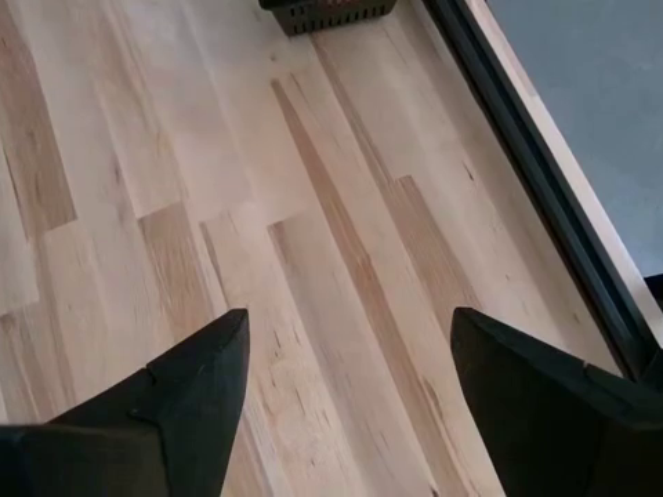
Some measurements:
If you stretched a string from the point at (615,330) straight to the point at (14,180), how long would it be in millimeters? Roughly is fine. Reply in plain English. Approximately 456 millimeters.
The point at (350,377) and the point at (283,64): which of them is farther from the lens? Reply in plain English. It would be the point at (283,64).
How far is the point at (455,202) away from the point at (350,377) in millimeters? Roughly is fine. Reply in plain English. They're about 146 millimeters apart.
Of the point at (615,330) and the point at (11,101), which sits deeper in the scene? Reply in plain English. Looks like the point at (11,101).
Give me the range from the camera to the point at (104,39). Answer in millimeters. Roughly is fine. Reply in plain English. Approximately 371 millimeters.
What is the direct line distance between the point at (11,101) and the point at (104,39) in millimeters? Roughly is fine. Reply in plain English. My estimate is 94 millimeters.
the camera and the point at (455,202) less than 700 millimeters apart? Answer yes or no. yes
